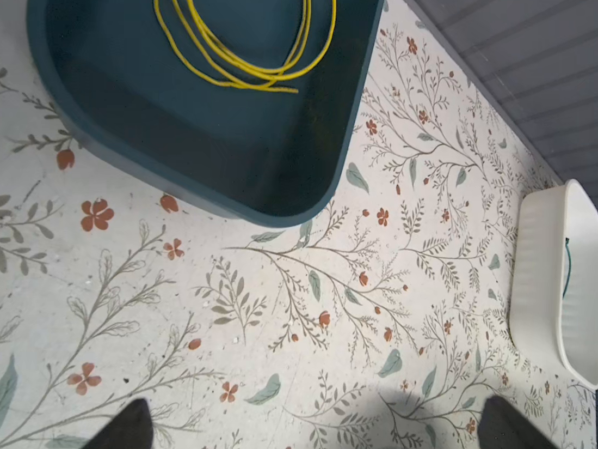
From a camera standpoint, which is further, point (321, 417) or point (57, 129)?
point (321, 417)

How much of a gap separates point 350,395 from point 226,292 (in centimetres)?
13.7

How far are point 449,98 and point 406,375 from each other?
30.3 centimetres

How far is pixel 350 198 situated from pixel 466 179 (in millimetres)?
202

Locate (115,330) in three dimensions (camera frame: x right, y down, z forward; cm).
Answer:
(-9.9, 5.3, 20.8)

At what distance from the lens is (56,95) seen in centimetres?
14.1

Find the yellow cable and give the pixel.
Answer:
(245, 11)

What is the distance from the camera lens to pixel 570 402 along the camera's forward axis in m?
0.563

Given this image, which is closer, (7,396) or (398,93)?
(7,396)

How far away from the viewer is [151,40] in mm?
227

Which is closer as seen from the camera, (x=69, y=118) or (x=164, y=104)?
(x=69, y=118)

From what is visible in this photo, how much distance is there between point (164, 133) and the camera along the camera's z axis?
0.228m

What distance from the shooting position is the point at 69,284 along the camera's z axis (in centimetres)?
19.7

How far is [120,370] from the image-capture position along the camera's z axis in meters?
0.207

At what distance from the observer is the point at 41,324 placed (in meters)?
0.189

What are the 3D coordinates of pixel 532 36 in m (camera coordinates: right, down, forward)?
(0.297, -0.224, 0.442)

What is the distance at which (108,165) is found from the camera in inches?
8.30

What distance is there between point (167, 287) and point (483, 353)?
373 millimetres
